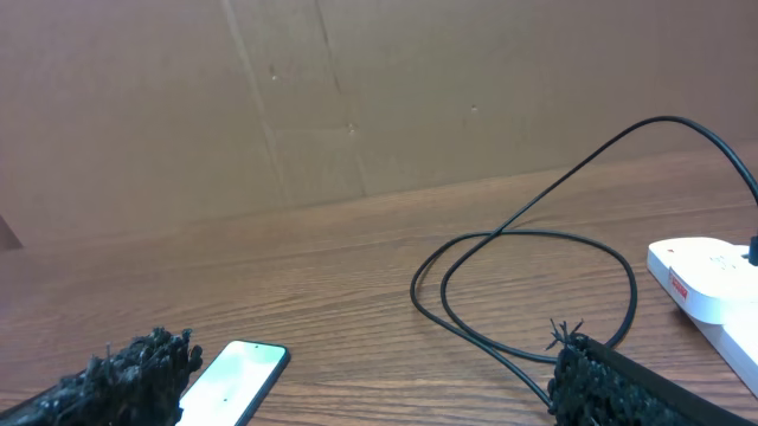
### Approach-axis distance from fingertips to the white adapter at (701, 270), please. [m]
About 0.153 meters.

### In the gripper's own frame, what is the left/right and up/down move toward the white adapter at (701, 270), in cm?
Move 22.5 centimeters to the right and 7.6 centimeters down.

